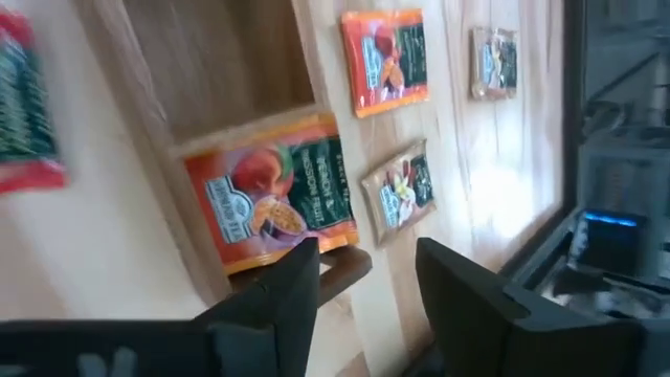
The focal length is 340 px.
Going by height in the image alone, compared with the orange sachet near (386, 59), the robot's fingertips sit lower.
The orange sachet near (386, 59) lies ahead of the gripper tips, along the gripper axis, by 6 in.
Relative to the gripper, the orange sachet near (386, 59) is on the right.
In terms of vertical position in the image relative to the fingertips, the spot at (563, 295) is further down.
